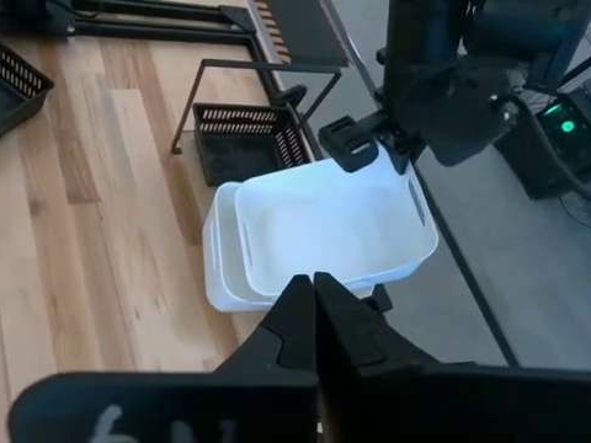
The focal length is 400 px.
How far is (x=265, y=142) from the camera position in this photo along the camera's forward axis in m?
0.64

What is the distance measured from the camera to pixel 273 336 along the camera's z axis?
0.07 meters

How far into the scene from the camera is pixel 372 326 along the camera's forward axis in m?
0.07

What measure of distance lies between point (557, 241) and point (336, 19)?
1.95 metres

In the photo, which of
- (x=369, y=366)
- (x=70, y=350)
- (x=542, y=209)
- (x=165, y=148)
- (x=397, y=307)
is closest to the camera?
(x=369, y=366)

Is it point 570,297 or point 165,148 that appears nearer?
point 165,148

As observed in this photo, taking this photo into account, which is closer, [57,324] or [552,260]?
[57,324]

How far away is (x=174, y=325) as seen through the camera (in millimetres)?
486

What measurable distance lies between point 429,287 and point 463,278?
24.9cm

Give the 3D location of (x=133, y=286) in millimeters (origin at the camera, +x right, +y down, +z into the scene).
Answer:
(-202, 80, 482)

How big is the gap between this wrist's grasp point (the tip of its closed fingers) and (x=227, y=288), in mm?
313

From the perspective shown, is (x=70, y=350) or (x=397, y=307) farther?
(x=397, y=307)

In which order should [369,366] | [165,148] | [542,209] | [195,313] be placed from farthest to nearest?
[542,209] → [165,148] → [195,313] → [369,366]

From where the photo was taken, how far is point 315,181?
0.49 m

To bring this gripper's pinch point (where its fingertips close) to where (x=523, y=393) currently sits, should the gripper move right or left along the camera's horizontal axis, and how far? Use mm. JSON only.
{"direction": "right", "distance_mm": 17}

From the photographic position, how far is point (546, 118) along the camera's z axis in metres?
2.51

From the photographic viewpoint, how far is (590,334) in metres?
2.30

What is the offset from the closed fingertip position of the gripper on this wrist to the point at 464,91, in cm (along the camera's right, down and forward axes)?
(12.7, -11.9, 20.6)

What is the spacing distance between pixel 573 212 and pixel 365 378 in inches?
129.05

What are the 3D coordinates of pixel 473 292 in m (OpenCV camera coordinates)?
(0.871, 0.349, 2.021)

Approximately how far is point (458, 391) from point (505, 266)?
245.7 cm

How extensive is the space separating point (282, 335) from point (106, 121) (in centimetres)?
58.3

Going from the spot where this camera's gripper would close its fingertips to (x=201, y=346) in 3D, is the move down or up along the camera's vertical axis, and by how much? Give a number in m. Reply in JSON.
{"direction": "down", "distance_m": 0.138}

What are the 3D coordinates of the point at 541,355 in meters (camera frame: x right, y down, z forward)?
(1.212, 0.662, 2.045)

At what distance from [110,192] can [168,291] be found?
0.507 feet

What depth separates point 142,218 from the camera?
523mm

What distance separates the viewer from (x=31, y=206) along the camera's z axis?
1.524 feet
